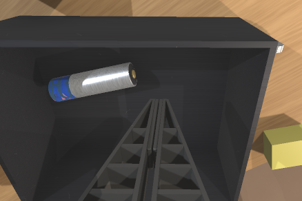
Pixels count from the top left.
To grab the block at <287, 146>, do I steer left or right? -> Right
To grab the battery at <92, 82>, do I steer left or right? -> Left
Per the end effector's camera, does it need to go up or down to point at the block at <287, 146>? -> Down
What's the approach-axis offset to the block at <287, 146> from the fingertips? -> Around 1.9 inches
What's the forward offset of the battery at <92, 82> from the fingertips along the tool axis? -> Around 1.7 inches
